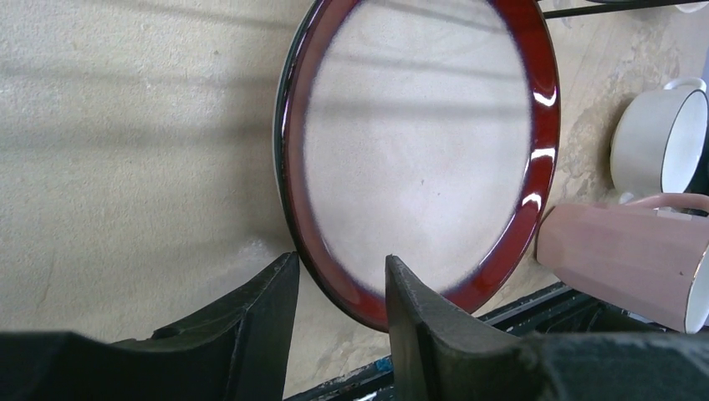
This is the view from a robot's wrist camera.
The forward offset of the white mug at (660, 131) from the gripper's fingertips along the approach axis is 18cm.
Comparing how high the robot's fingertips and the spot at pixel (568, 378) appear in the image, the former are higher.
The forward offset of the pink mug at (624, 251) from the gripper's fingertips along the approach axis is 7cm.
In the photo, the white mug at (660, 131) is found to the right of the gripper.
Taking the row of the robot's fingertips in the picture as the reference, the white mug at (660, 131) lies above it.
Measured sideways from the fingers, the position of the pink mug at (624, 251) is 20cm to the right.
